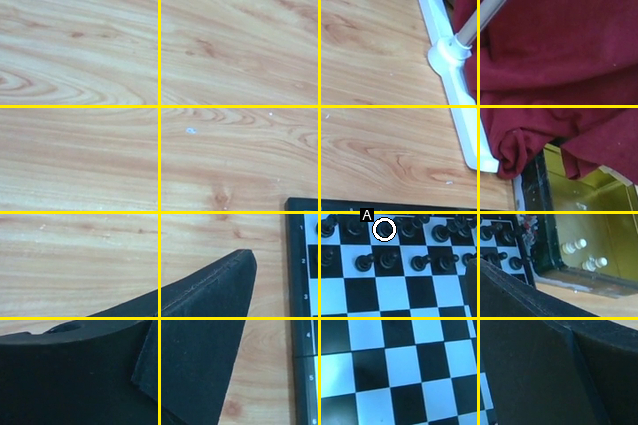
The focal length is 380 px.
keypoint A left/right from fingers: right by 21 mm
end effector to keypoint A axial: 148 mm
